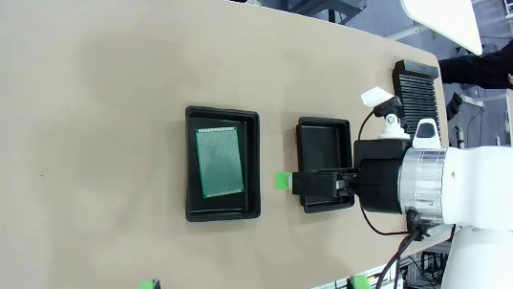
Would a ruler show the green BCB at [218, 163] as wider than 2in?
yep
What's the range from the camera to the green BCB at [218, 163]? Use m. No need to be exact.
Close to 0.61m.
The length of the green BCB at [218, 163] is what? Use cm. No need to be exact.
That's around 12cm.
